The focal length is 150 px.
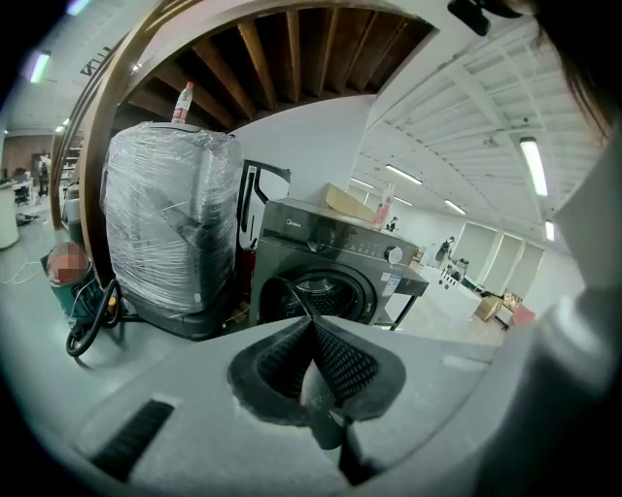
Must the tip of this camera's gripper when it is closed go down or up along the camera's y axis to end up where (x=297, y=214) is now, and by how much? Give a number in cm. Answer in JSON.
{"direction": "up", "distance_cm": 15.0}

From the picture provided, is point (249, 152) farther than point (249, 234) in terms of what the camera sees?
Yes

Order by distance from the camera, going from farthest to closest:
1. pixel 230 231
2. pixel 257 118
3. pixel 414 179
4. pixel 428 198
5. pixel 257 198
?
pixel 428 198, pixel 414 179, pixel 257 118, pixel 257 198, pixel 230 231

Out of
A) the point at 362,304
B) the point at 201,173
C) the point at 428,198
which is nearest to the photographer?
the point at 201,173

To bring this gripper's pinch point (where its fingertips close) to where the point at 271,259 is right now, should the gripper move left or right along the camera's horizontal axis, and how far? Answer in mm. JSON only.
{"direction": "left", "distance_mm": 148}

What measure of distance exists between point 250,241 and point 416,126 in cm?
301.0

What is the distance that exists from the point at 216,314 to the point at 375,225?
954 mm

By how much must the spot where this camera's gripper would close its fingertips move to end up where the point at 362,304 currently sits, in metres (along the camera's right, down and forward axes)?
(0.219, 0.211, 0.489)

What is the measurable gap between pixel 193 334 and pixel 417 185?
5.922m

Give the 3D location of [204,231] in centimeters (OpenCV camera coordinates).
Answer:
(-46.1, -5.5, 55.3)

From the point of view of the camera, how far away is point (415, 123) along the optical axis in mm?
1651

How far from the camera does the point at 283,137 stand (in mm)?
1500

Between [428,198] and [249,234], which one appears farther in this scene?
[428,198]

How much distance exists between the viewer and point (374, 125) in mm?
1957

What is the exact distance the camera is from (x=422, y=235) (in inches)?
204.87

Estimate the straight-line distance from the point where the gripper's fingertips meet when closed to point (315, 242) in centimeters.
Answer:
38.1

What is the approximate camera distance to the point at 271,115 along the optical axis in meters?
1.377

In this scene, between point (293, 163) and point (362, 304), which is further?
point (293, 163)

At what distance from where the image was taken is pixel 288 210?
46.1 centimetres

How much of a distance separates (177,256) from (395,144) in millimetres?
3731

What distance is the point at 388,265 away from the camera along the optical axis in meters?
0.528

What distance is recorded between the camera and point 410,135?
2019 millimetres

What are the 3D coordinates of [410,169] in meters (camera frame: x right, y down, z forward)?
(2.663, -2.014, 3.254)

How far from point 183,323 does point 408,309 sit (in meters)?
1.728

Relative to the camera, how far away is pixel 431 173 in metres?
2.880

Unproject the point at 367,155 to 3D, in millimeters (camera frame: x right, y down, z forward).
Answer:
(1569, -2462, 3577)

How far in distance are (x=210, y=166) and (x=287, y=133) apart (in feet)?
4.693
